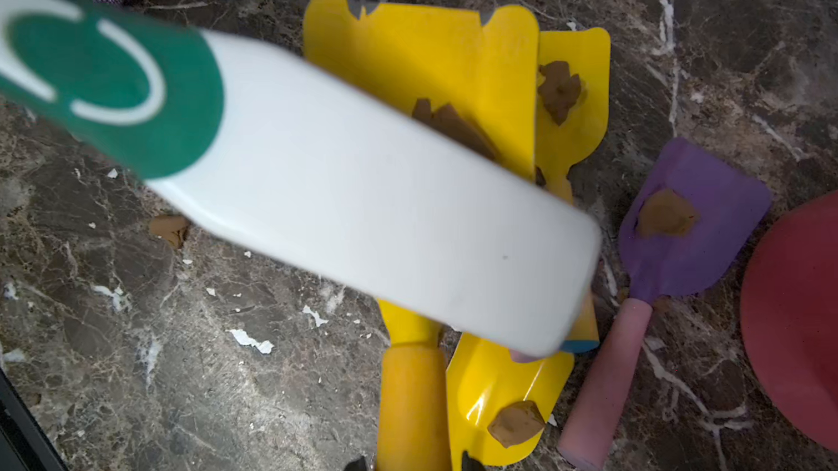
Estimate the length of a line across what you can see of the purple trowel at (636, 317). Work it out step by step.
True size ≈ 20.0 cm
Edge pixels: (561, 453), (724, 163)
Apparent size = √((724 - 561)² + (453 - 163)²) = 333 px
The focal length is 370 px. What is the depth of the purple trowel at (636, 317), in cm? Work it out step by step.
Depth = focal length · true size / apparent size = 370 · 20.0 / 333 = 22.2 cm
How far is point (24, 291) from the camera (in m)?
0.26
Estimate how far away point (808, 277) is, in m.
0.20
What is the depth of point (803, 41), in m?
0.27
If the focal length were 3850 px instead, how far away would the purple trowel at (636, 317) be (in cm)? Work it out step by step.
Depth = focal length · true size / apparent size = 3850 · 20.0 / 333 = 231.2 cm
